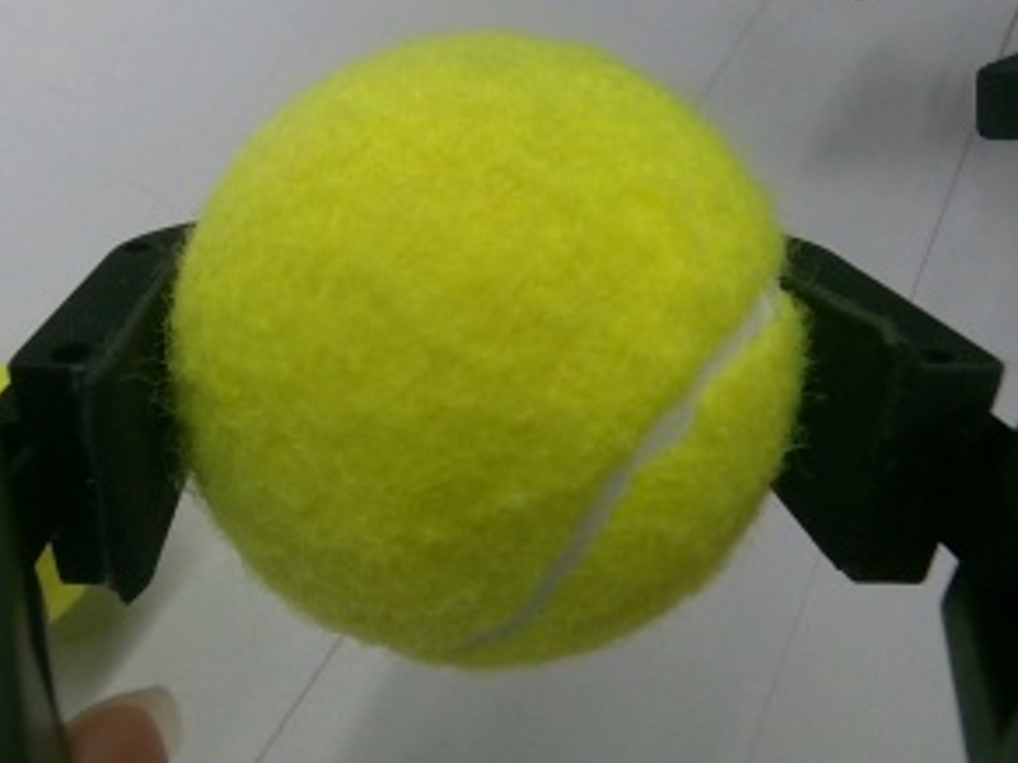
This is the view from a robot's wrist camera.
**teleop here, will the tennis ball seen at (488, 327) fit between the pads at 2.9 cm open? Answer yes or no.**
no

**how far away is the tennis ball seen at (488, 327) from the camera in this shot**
approximately 6.7 cm

